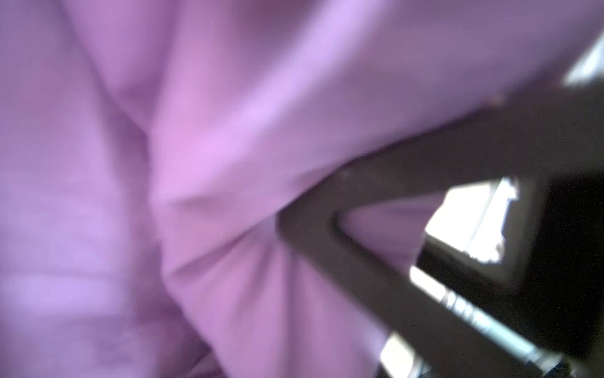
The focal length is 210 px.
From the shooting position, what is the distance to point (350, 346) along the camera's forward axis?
55 millimetres

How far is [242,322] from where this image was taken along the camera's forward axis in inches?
2.27

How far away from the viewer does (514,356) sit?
1.41 inches

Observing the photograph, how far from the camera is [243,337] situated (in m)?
0.057

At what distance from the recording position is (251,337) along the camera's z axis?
0.056m

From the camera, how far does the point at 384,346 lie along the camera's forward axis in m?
0.056
